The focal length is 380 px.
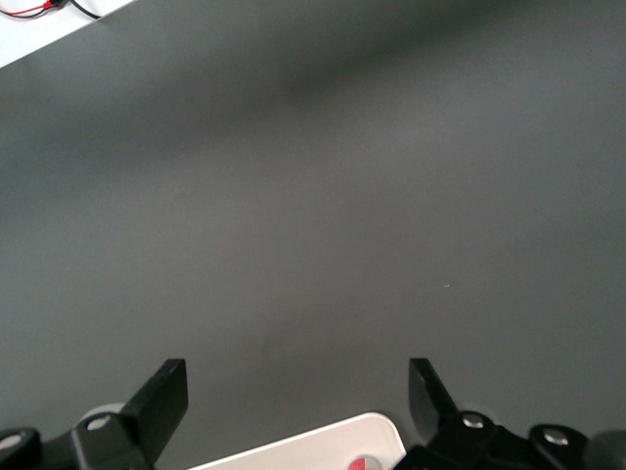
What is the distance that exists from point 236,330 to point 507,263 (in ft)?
1.236

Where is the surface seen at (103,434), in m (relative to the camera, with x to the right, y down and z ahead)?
(-0.053, 0.049, 0.093)

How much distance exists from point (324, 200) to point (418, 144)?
0.458 ft

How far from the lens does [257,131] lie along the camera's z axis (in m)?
0.496

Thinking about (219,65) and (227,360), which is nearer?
(219,65)

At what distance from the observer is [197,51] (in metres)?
0.490

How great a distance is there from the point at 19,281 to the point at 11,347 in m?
0.104

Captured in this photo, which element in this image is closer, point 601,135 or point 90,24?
point 601,135

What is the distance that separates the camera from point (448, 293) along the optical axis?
19.67 inches

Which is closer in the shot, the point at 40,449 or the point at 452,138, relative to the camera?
the point at 40,449

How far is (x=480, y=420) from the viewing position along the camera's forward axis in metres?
0.093

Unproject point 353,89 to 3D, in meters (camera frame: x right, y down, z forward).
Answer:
(0.046, -0.186, 0.479)

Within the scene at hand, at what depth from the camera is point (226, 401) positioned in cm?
54.5

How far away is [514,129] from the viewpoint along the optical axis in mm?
469

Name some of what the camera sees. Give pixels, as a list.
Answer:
- red bottle cap (364, 464)

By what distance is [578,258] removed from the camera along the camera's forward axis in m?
0.480

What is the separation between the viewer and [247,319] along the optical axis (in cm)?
52.7

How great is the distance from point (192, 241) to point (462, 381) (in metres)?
0.418
